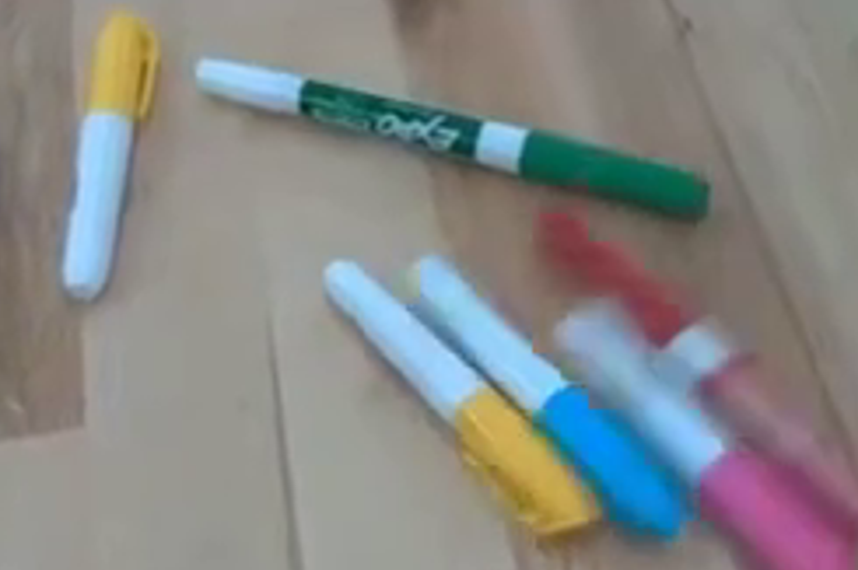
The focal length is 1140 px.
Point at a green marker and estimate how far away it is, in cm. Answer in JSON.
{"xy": [537, 155], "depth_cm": 27.8}
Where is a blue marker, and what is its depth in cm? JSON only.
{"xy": [646, 498], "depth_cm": 23.5}
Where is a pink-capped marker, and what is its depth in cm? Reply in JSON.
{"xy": [793, 543], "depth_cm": 23.6}
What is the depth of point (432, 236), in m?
0.279
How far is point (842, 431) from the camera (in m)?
0.254
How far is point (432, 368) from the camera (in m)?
0.249
